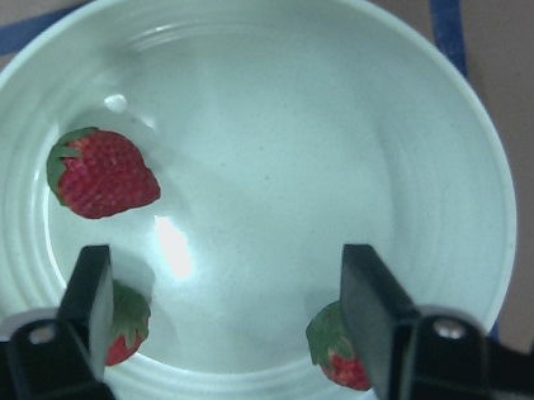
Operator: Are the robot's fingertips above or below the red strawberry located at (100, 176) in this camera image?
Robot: Below
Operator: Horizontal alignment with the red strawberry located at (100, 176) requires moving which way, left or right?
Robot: Left
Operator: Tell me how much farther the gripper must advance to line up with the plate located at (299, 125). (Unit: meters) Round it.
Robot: 0.06 m
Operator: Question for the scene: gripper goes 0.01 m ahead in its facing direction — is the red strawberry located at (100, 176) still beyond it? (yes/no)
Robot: Yes
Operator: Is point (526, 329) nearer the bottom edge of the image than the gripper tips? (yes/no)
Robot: Yes
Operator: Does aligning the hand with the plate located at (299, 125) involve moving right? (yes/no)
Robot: Yes
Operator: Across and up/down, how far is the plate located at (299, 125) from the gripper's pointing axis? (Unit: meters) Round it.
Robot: 0.03 m to the right, 0.03 m up
